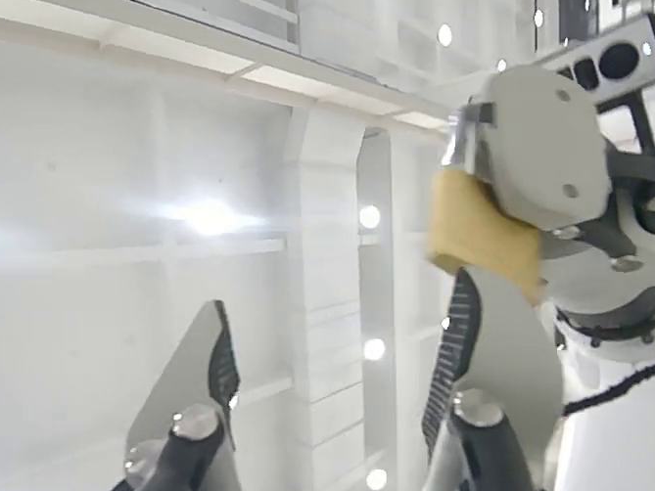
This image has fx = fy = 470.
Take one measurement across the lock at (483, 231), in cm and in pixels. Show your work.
True size: about 4.0 cm
Edges: (430, 211), (539, 252)
Size in pixels = sqrt((539 - 430)^2 + (252 - 211)^2) = 116 px
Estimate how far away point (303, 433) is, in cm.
529.4
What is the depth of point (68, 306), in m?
4.16
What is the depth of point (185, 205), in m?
4.62
